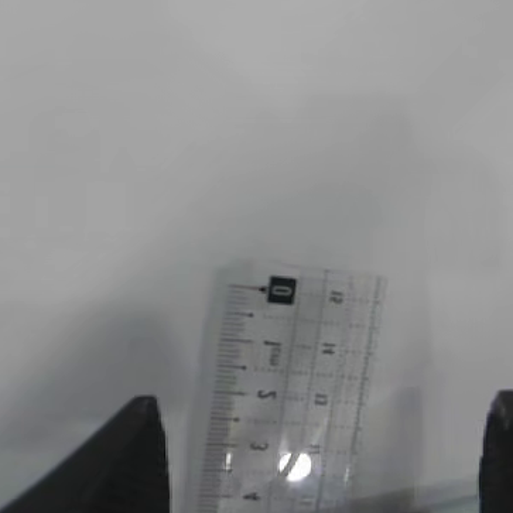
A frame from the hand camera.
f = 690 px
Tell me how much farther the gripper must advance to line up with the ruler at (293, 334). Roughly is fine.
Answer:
2 centimeters
